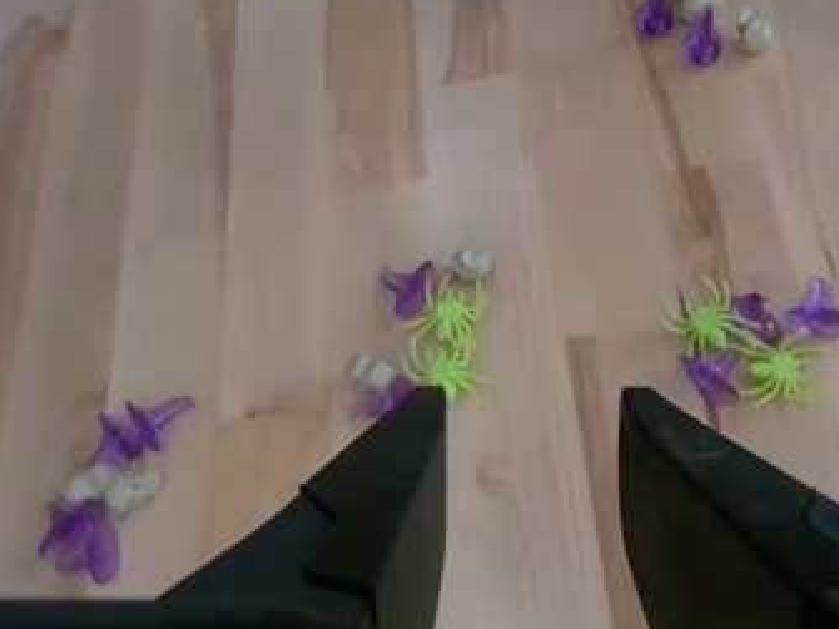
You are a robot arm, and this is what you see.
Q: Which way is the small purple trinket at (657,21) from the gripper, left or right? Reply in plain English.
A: Compared with the jaws, the small purple trinket at (657,21) is off to the right.
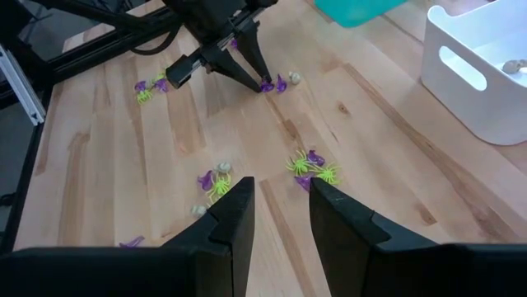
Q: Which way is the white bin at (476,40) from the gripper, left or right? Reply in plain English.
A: Compared with the jaws, the white bin at (476,40) is off to the right.
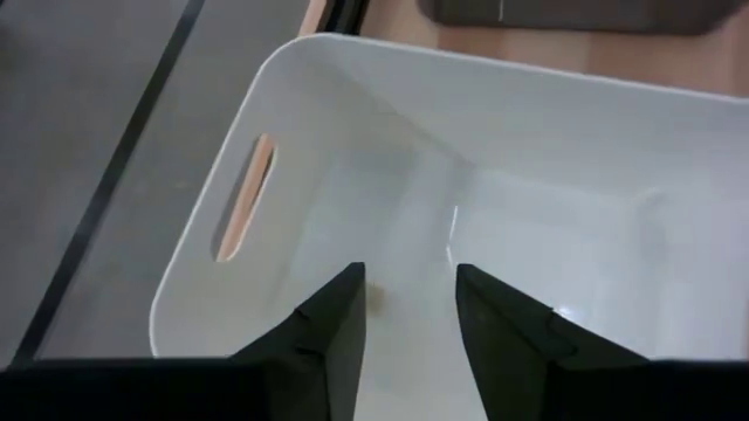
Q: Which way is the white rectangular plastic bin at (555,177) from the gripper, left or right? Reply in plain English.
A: Compared with the jaws, the white rectangular plastic bin at (555,177) is off to the right.
